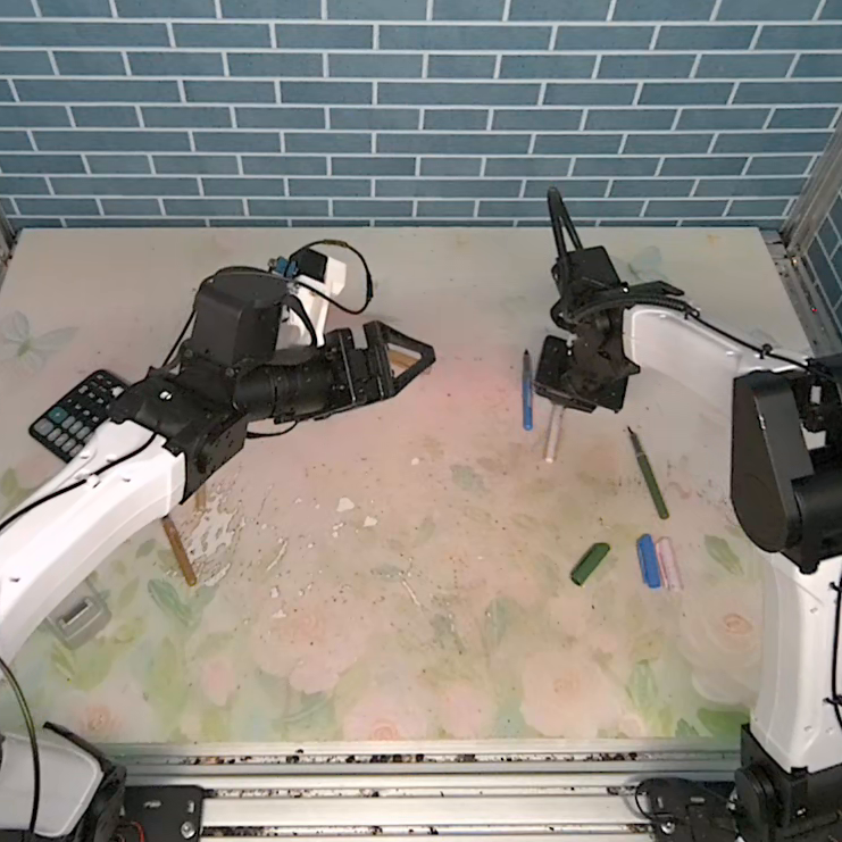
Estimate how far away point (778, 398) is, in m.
0.580
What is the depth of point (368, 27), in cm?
101.3
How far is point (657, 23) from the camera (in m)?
1.011
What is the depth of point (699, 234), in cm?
124.9
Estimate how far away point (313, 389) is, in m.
0.693
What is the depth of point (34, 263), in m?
1.223
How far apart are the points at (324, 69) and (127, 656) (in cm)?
71.3
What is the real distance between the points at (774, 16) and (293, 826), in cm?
102.3
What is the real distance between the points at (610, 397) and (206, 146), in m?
0.625
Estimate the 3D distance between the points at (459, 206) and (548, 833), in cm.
78.6
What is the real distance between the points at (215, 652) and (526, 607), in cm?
32.9
